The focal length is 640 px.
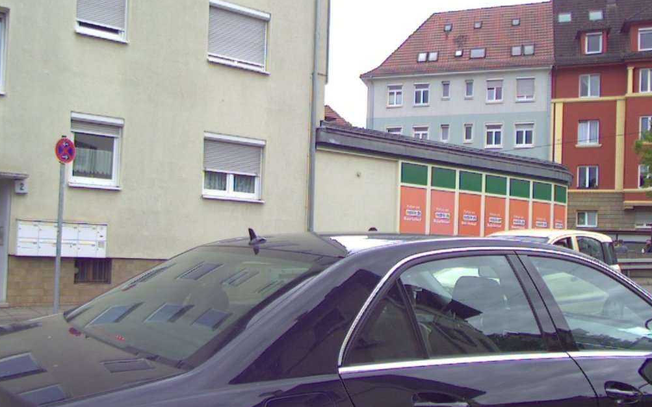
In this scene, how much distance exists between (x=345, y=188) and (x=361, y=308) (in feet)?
42.5

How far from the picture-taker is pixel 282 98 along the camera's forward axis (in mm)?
15357

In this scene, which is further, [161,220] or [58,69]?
[161,220]

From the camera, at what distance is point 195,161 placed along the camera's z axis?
1379 centimetres

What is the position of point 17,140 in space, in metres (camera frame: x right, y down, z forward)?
(-5.76, -1.14, 11.45)

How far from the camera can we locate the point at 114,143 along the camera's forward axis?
12.8 m

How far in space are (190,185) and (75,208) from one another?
2.57 meters

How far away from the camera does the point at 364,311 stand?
375cm

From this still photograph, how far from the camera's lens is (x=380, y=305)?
12.2 ft

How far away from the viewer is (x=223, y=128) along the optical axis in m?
14.3

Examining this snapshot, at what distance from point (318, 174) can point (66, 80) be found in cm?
647

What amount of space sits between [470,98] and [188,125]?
41.7 metres

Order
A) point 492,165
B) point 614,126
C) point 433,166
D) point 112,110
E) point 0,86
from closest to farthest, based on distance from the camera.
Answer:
1. point 0,86
2. point 112,110
3. point 433,166
4. point 492,165
5. point 614,126

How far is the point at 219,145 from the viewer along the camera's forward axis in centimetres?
1434

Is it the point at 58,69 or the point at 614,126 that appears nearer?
the point at 58,69

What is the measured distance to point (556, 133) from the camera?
5060 cm

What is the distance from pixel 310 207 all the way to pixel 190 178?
3.37m

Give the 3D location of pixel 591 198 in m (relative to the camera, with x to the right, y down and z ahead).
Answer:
(19.42, -0.34, 49.69)

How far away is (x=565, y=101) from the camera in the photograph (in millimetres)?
50665

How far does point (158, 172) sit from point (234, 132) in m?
2.09

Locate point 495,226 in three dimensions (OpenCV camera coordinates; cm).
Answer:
(513, 68, 2030)

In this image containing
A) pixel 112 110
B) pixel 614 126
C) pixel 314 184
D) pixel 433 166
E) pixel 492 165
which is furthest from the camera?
pixel 614 126

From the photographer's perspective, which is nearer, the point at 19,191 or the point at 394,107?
the point at 19,191
